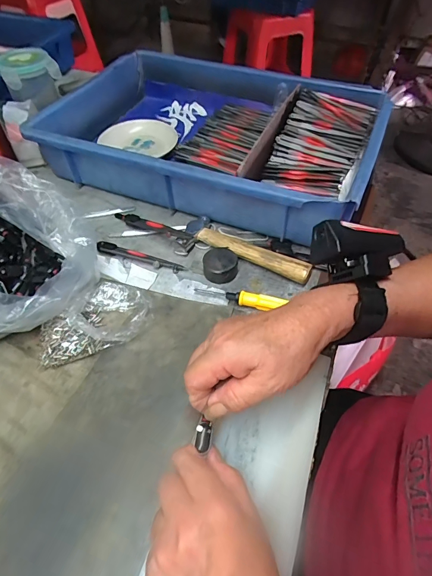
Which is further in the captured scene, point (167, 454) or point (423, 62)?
point (423, 62)

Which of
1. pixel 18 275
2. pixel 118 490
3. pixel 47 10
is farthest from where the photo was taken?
pixel 47 10

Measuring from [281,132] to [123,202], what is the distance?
0.24m

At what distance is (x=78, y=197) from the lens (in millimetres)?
515

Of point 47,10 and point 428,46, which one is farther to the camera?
point 428,46

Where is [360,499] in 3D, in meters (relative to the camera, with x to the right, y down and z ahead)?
(0.116, 0.170, 0.299)

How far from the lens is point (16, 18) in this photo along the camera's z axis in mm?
777

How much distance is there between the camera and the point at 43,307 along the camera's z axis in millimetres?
338

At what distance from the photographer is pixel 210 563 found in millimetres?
205

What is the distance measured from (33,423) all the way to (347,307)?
0.906 feet

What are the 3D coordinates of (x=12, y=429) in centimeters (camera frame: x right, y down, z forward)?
(-17.3, 12.0, 31.7)

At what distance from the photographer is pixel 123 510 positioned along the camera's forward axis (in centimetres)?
27.9

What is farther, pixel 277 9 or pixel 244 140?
pixel 277 9

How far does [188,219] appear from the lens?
48.3cm

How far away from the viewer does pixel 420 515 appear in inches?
8.06

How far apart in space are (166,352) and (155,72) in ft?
1.74

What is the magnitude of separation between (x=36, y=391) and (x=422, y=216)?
1.52 meters

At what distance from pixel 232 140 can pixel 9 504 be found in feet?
1.66

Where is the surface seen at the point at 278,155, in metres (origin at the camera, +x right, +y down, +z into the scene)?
(0.087, -0.186, 0.522)

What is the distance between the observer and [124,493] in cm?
28.5

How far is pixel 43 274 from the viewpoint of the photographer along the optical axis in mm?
417

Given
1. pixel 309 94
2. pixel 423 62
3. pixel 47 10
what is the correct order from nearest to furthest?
1. pixel 309 94
2. pixel 47 10
3. pixel 423 62

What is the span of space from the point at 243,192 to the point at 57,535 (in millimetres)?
346
